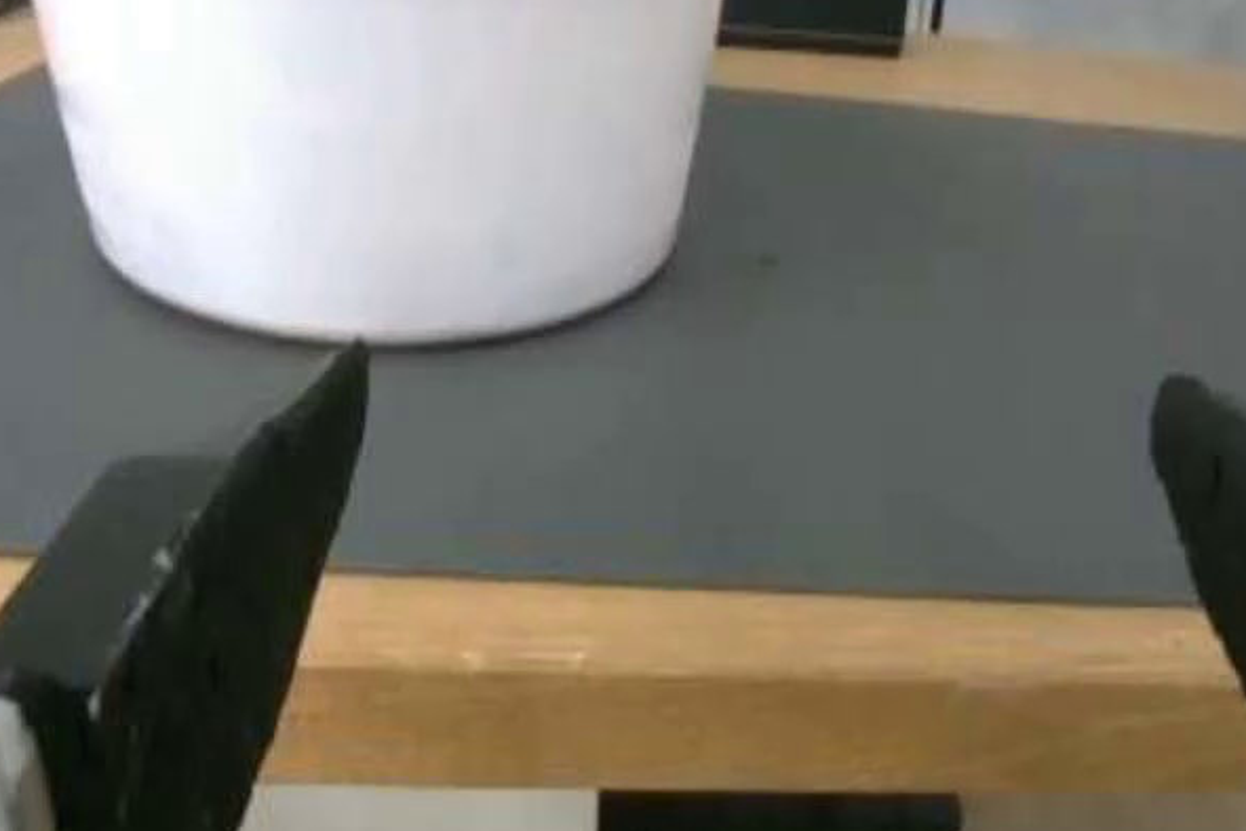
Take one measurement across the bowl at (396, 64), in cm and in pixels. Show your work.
True size ≈ 18.8 cm
Edges: (45, 64), (711, 64)
Size in pixels = 711 − 45 = 666 px
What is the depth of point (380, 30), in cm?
24.7
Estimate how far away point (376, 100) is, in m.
0.255
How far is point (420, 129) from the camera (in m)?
0.261
